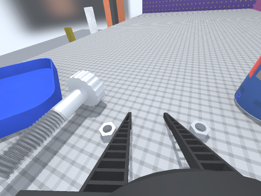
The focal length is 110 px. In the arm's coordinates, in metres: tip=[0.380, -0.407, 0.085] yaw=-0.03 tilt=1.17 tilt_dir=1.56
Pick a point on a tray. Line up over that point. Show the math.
Tray: pixel (27, 94)
Where the gripper would land if lowered straight down: (147, 117)
Gap right in the picture ≈ -0.199 m
Gap up in the picture ≈ 0.056 m
Picture right, in the arm's axes = (cos(yaw), sin(yaw)) = (cos(-0.03), sin(-0.03)) = (1.000, -0.030)
Picture up, in the arm's axes = (-sin(yaw), cos(yaw)) = (0.030, 1.000)
Move = gap right · picture right + gap up · picture up = -0.199 · (1.000, -0.030) + 0.056 · (0.030, 1.000) = (-0.197, 0.062) m
Target = tip + move = (0.380, -0.407) + (-0.197, 0.062) = (0.183, -0.345) m
Length of the move = √((-0.197)² + 0.062²) = 0.207 m
Lined up before the move (within 0.02 m)? 0.207 ≥ 0.02, so no
